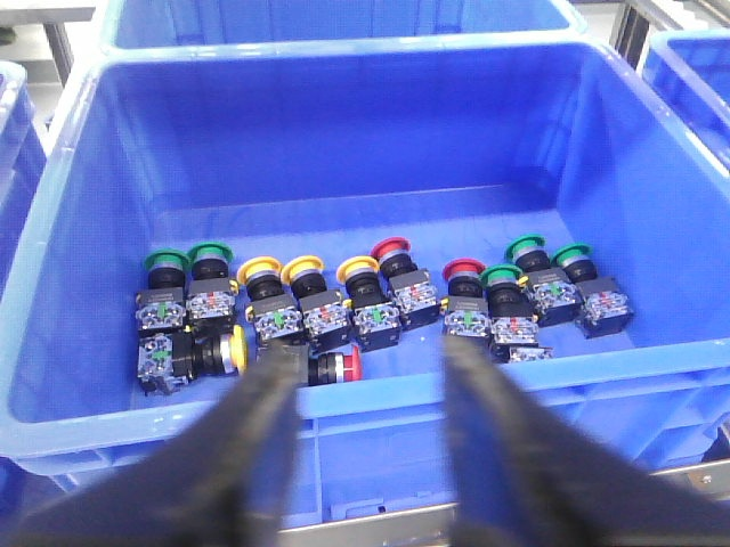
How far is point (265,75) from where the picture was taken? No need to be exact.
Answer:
46 centimetres
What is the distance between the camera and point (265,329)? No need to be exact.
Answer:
43 centimetres
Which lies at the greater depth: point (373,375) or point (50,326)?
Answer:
point (373,375)
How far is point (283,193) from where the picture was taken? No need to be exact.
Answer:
55 centimetres
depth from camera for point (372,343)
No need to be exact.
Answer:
44 centimetres
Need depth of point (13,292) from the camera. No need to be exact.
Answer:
28 centimetres
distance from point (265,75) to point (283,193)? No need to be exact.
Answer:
13 centimetres
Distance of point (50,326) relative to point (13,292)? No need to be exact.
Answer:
3 centimetres
